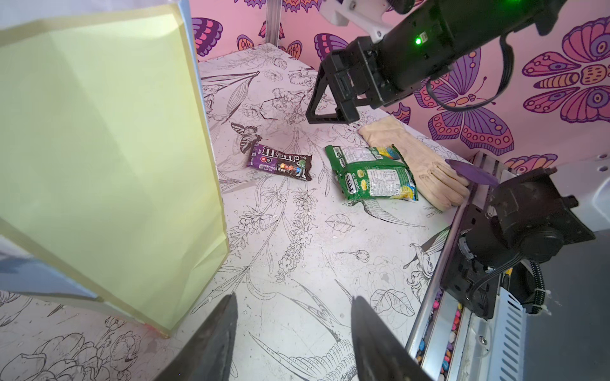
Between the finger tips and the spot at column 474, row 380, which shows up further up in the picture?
The finger tips

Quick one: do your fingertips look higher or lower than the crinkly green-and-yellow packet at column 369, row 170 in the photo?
Lower

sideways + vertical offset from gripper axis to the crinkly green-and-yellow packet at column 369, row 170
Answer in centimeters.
Right: 13.9 centimeters; down: 6.6 centimeters

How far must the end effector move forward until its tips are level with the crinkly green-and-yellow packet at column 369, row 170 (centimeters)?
30.6 centimeters

